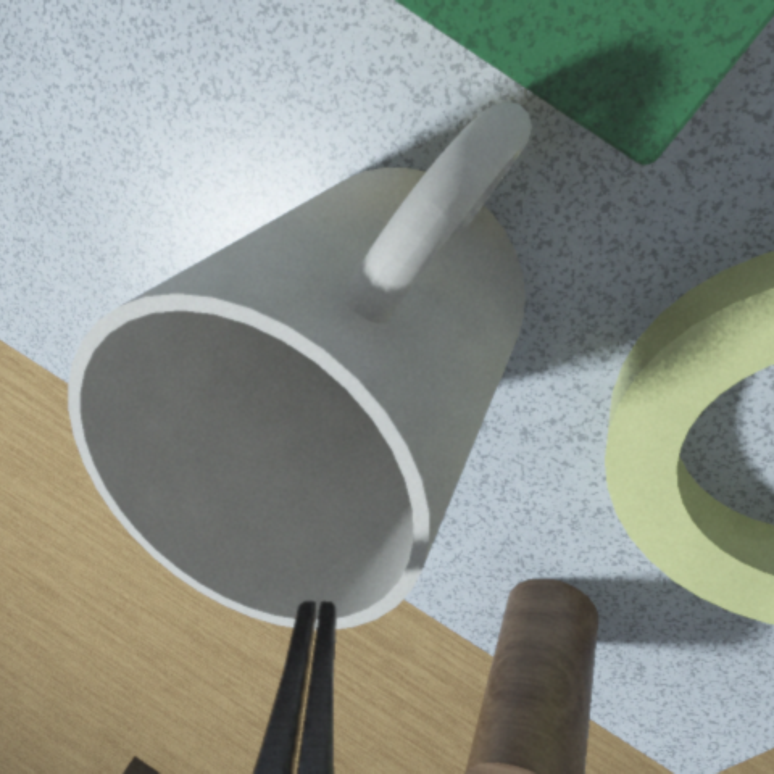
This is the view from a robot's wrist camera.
[request] in gripper frame, up/down to the cylinder at pixel (539, 684) in metres? Round it. Leave out the unit. Use signs: + is up.
[reply] -0.09
[request] Which way is the cylinder at pixel (539, 684), left or right of the gripper jaws?
[reply] right
[request] How far ahead of the fingertips is the cylinder at pixel (539, 684), measured along the gripper's pointing direction in metres? Round it. Leave out the unit.
[reply] 0.07
